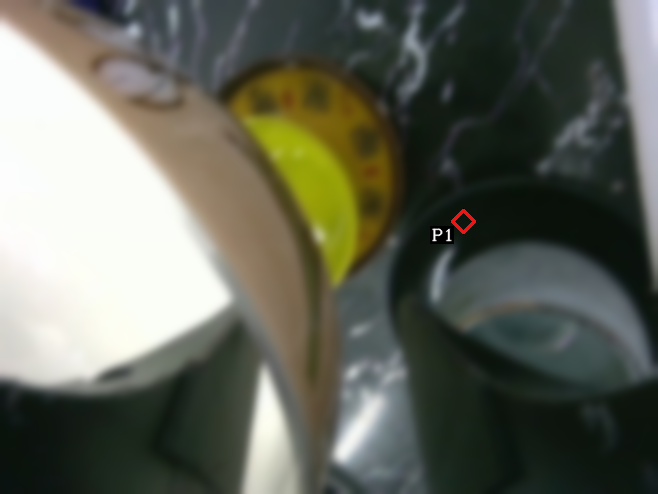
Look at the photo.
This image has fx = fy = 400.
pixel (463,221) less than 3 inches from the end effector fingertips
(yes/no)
No
